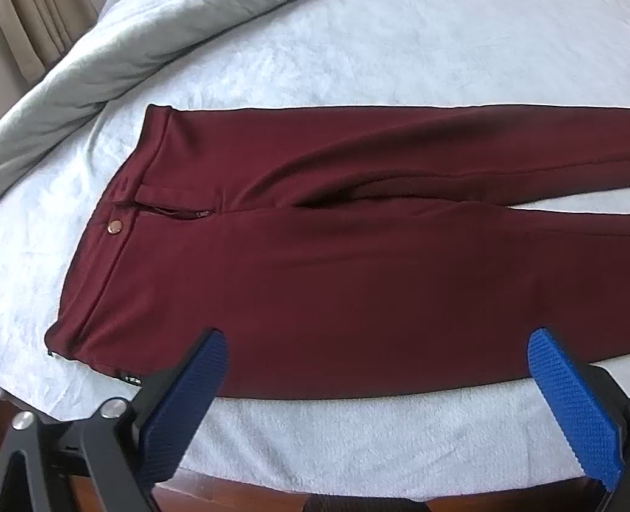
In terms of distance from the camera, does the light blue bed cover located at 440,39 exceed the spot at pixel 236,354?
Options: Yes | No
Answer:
Yes
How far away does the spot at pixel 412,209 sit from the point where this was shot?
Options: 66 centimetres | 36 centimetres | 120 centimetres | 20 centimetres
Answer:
36 centimetres
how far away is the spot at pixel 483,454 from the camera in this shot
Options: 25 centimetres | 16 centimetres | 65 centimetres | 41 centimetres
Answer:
25 centimetres
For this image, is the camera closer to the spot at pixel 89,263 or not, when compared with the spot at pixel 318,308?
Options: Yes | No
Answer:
No
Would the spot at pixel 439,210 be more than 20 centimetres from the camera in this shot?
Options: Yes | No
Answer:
Yes
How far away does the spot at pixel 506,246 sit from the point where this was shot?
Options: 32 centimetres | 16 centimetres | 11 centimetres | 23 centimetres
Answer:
32 centimetres
